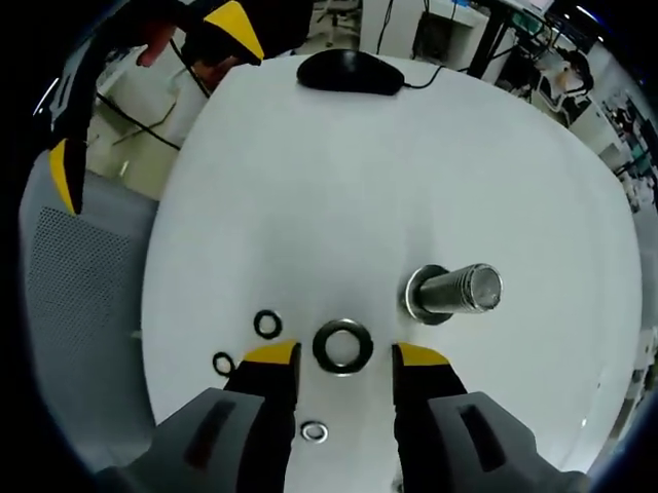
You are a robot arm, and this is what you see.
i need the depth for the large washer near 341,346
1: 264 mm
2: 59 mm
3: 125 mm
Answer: 3: 125 mm
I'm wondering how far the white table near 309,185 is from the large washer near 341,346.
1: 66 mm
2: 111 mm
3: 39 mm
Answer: 2: 111 mm
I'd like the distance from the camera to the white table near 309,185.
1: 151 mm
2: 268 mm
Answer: 1: 151 mm
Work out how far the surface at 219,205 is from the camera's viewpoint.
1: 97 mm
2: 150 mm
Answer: 2: 150 mm
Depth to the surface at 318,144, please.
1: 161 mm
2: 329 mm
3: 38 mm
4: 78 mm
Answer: 1: 161 mm
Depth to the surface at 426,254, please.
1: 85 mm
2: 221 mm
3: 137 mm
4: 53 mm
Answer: 3: 137 mm
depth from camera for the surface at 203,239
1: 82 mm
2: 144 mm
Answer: 2: 144 mm
